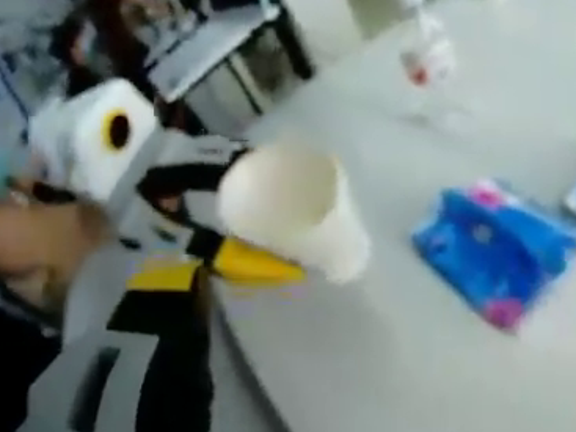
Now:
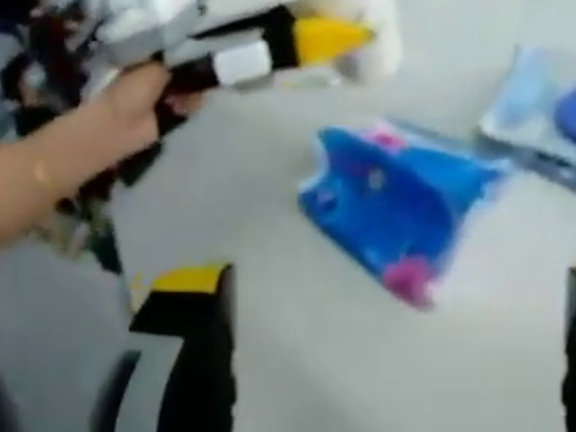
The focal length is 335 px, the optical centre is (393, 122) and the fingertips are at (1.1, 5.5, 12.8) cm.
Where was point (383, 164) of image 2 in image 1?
[490, 223]
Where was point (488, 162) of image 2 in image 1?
[569, 231]
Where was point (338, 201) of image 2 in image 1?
[448, 246]
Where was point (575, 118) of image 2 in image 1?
out of view
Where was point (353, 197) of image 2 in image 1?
[461, 244]
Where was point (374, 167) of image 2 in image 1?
[480, 223]
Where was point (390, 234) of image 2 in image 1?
[489, 278]
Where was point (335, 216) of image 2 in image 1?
[444, 257]
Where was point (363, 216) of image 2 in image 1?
[468, 260]
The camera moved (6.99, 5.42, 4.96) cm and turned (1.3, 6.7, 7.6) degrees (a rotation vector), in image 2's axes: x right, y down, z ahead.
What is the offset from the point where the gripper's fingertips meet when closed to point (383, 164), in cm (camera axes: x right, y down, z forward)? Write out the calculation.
In image 1: (490, 223)
Lens distortion: too large to triangulate
Depth by eye: about 21.7 cm
Right of the camera = (x - centre x) * depth / focal length = (383 - 393) * 21.7 / 335 = -0.6 cm
Down from the camera = (y - centre y) * depth / focal length = (164 - 122) * 21.7 / 335 = 2.7 cm
Offset = (right, down, depth) - fingertips = (-0.6, 2.7, 21.7) - (1.1, 5.5, 12.8) = (-1.7, -2.8, 8.9) cm
Is that point where the fingertips would close? no
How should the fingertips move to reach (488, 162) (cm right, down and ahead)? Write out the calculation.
In image 1: (569, 231)
Lens distortion: too large to triangulate
Depth by eye: about 21.6 cm
Right of the camera: about 6.4 cm
Down from the camera: about 2.7 cm
Offset = (right, down, depth) - fingertips = (6.4, 2.7, 21.6) - (1.1, 5.5, 12.8) = (5.3, -2.8, 8.8) cm
Is that point where the fingertips would close? no
